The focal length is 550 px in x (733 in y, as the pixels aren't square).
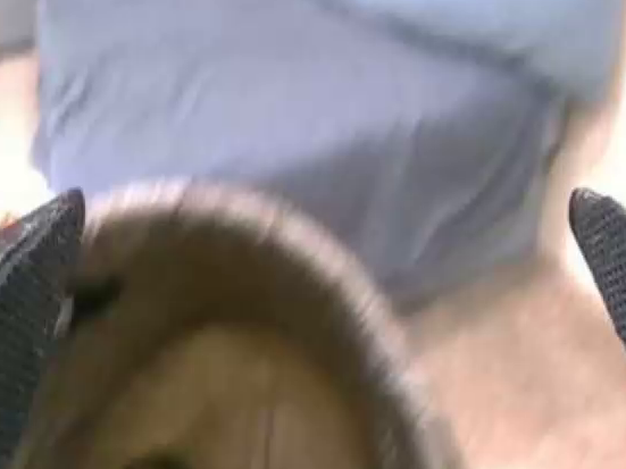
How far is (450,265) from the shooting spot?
0.87 meters

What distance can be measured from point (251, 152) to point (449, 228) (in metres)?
0.32

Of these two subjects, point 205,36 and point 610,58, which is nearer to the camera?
point 610,58

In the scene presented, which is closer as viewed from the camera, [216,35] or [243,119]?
[243,119]

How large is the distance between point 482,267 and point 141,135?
0.62 m

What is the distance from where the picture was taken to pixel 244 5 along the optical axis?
107.7 cm

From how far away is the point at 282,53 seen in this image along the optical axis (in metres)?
0.90

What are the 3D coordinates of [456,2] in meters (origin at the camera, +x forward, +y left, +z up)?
(0.832, -0.212, 0.261)

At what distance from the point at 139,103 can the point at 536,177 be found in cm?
62.9

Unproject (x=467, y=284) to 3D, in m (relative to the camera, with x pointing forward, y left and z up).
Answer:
(0.991, -0.267, -0.064)

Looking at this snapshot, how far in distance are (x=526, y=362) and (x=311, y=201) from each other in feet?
1.33

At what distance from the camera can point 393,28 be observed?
0.94 m

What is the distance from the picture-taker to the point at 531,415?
0.81 m

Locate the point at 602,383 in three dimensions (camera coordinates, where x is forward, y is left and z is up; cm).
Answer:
(84.1, -42.0, -16.2)

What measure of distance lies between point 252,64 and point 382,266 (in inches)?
12.75

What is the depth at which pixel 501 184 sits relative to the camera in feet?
2.81

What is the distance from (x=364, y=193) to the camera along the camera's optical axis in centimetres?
74.0

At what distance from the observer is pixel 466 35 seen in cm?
84.3

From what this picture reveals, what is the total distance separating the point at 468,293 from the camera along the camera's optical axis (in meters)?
0.98

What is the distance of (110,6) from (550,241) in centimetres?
92.2
